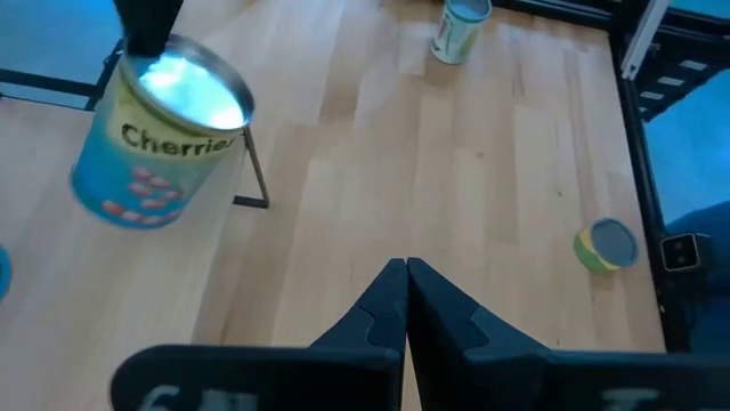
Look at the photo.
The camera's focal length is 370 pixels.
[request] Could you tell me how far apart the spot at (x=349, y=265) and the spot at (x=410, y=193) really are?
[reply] roughly 12.5 cm
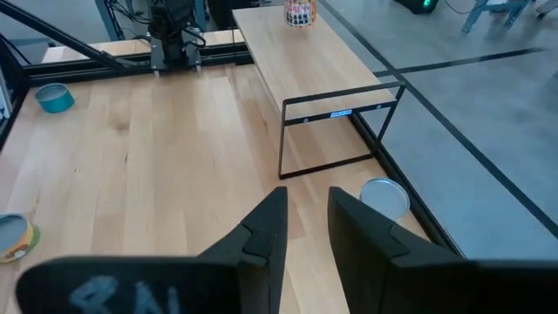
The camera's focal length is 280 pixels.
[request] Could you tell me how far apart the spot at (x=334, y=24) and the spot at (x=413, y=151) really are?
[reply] roughly 180.5 cm
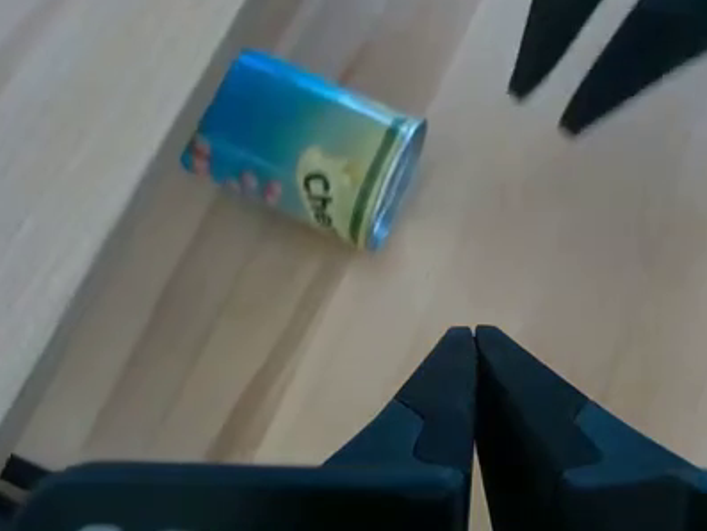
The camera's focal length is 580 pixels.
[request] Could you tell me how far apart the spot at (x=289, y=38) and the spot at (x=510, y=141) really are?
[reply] roughly 13.8 cm
